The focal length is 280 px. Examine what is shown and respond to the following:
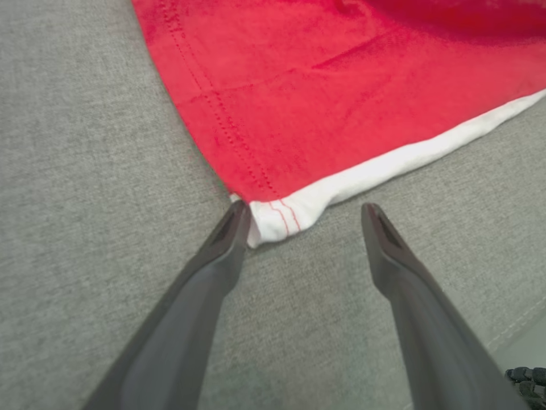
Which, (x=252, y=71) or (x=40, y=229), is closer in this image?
(x=40, y=229)

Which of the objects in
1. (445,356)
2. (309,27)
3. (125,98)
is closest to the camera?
(445,356)

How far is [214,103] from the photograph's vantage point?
4.58 inches

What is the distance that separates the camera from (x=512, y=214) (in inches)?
5.41

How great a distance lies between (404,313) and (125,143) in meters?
0.112

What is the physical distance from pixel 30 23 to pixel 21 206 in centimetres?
9.2

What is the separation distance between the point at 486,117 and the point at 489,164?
28 millimetres

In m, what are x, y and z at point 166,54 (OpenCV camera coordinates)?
(-0.047, -0.067, 0.124)

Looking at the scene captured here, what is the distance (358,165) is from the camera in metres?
0.120

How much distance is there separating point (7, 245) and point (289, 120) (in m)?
0.111

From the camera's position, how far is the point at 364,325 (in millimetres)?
109

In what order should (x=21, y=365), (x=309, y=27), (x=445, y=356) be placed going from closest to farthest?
(x=445, y=356) → (x=21, y=365) → (x=309, y=27)

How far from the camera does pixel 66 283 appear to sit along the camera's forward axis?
0.307ft

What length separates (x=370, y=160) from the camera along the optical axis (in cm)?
12.2

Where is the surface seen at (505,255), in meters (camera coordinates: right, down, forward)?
(0.120, 0.027, 0.132)

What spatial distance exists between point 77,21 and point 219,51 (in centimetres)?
6.9

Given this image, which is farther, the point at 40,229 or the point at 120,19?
the point at 120,19

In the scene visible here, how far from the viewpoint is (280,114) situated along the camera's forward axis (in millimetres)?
122

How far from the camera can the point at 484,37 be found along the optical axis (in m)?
0.158

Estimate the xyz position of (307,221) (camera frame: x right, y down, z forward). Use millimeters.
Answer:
(13, 6, 106)

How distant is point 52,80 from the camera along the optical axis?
0.116 m

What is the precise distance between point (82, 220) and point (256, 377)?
81 millimetres

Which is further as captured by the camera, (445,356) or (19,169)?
(19,169)
